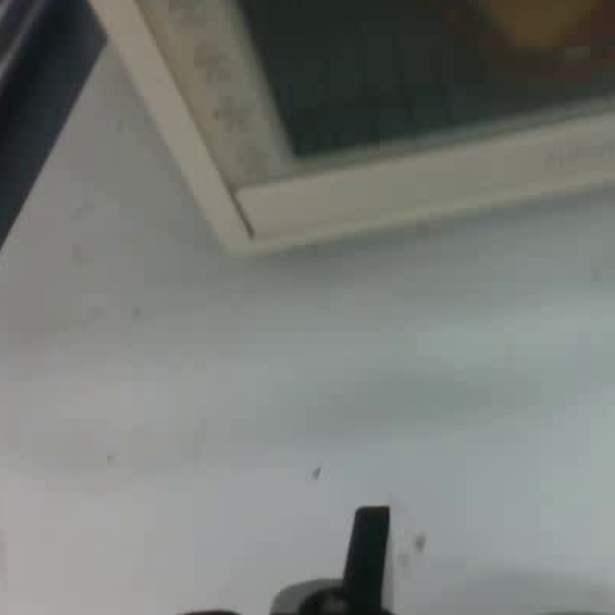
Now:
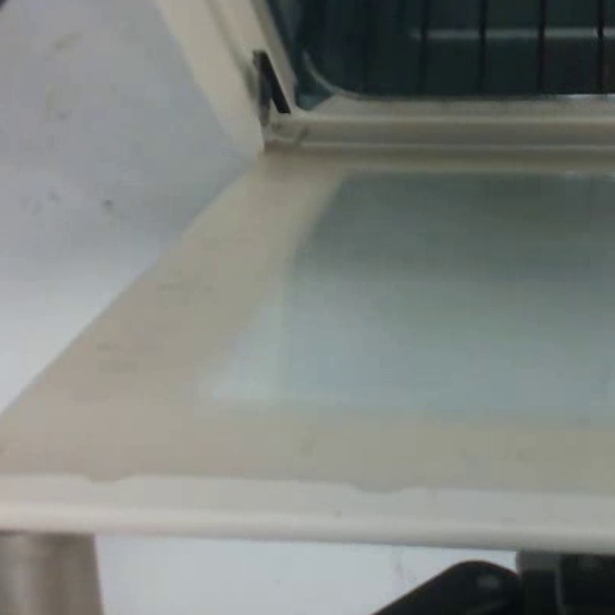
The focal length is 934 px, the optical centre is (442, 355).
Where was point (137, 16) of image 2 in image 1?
[140, 193]
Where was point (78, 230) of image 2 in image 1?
[128, 335]
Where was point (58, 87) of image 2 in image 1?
[93, 248]
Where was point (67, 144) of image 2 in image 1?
[108, 283]
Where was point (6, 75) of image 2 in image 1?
[54, 247]
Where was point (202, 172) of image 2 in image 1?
[207, 282]
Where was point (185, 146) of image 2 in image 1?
[192, 268]
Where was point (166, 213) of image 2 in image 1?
[188, 312]
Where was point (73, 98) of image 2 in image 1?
[106, 253]
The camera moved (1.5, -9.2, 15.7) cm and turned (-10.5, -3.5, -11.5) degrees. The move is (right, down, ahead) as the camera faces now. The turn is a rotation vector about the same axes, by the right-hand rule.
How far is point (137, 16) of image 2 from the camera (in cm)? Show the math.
Match in image 1: (140, 193)
Lens distortion: small
Corrected for the turn = (140, 193) rotated by (10.5, 3.5, 11.5) degrees = (244, -41)
Disparity in x = 244 − 137 = 107 px
Pixels from centre = 244 − 442 = -198 px
Depth = (focal length × move right − pixels from centre × move ahead) ÷ disparity = (934 × 1.5 − (-198) × 15.7) ÷ 107 = (1401 − (-3108.6)) ÷ 107 = 4509.6 ÷ 107 = 42.1 cm
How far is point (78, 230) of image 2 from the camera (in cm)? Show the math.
Match in image 1: (128, 335)
Lens distortion: small
Corrected for the turn = (128, 335) rotated by (10.5, 3.5, 11.5) degrees = (210, 106)
Disparity in x = 210 − 78 = 132 px
Pixels from centre = 210 − 442 = -232 px
Depth = (focal length × move right − pixels from centre × move ahead) ÷ disparity = (934 × 1.5 − (-232) × 15.7) ÷ 132 = (1401 − (-3642.4)) ÷ 132 = 5043.4 ÷ 132 = 38.2 cm
